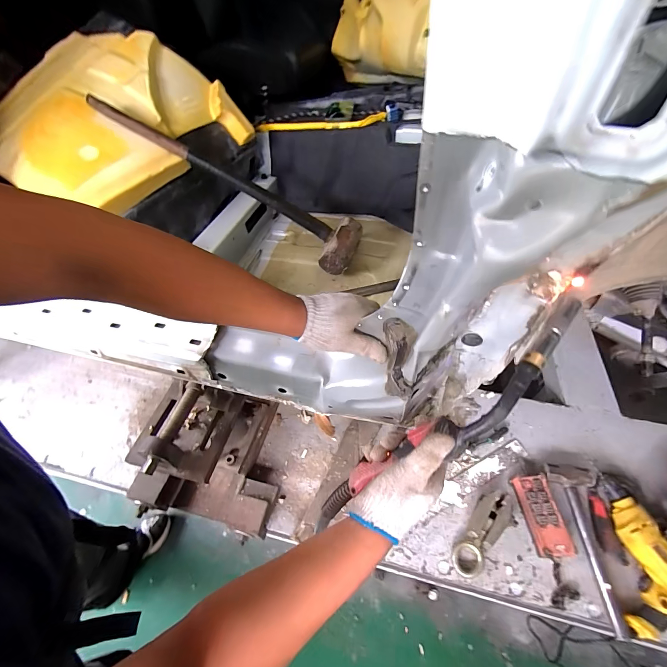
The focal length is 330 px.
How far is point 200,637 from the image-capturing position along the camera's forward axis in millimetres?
309

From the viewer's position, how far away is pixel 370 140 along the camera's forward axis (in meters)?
0.866

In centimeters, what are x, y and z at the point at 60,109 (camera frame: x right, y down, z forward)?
(-58.1, -47.6, 69.7)

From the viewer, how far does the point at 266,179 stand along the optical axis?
995 millimetres

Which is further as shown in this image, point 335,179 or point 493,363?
point 335,179

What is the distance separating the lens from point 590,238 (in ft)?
1.143

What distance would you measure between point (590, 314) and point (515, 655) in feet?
3.671

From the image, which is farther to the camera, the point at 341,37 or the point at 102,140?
the point at 341,37

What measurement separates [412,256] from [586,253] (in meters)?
0.193

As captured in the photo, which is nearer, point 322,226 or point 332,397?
point 332,397

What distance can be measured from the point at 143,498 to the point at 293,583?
601 millimetres

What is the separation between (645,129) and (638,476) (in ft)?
3.313

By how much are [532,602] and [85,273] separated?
948 mm

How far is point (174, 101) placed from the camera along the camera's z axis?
77.1cm

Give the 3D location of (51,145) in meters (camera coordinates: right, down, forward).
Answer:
(-0.567, -0.378, 0.658)

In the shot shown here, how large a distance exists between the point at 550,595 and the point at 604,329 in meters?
0.959

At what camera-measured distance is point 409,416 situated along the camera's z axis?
509mm

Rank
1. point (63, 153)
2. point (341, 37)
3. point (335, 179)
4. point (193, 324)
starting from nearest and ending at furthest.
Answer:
1. point (193, 324)
2. point (63, 153)
3. point (335, 179)
4. point (341, 37)

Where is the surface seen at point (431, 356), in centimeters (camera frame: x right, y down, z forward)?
(12.1, 2.9, 40.6)

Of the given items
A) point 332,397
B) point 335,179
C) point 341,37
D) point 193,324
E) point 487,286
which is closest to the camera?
point 487,286

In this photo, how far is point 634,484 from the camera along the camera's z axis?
2.514 ft

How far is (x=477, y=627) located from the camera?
102.0 centimetres

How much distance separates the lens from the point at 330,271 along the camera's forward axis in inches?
30.25
